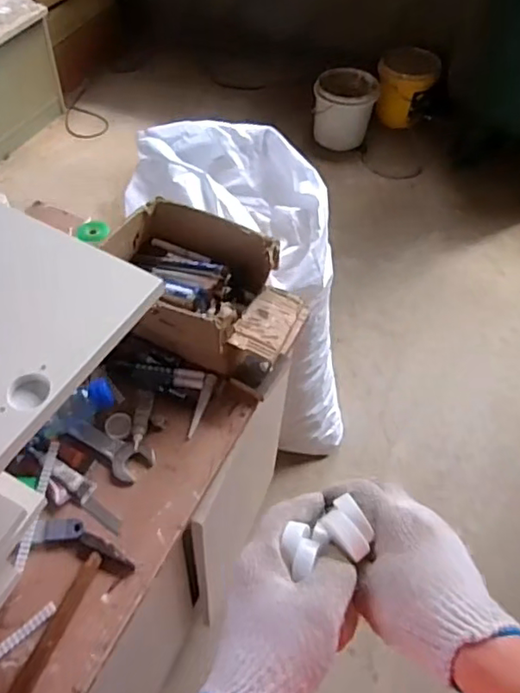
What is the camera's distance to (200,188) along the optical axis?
1.084 meters

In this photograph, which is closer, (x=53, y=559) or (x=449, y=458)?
(x=53, y=559)

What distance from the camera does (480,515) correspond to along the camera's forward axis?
1.637 metres

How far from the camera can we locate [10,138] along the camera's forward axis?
228.5cm

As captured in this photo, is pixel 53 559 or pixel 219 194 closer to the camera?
pixel 53 559

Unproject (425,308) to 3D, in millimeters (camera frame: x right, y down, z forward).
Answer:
(544, -136, 1955)

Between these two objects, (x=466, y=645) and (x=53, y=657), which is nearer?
(x=466, y=645)

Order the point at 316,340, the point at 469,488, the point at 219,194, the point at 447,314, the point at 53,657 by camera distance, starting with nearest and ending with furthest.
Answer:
the point at 53,657
the point at 219,194
the point at 316,340
the point at 469,488
the point at 447,314

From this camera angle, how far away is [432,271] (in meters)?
2.042

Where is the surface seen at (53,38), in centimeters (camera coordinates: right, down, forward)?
(-93.3, -139.4, 239.6)

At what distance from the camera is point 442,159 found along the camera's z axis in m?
2.408

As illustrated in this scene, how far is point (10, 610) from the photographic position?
2.245ft

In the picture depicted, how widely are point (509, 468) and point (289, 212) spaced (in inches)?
41.09

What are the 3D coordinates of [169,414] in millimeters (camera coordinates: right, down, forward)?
(-132, 94, 827)

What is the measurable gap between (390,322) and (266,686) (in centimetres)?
162.5

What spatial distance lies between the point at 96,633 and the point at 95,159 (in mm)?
2046

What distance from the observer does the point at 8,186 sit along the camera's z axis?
2152 mm

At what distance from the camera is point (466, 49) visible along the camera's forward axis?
214.1 centimetres

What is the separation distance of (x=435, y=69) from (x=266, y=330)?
2.196 meters

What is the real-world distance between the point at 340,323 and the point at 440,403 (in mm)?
389

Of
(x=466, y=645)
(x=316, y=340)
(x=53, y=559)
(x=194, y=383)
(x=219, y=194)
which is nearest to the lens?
(x=466, y=645)

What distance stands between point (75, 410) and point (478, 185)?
2.138 metres

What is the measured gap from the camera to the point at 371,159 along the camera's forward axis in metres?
2.491
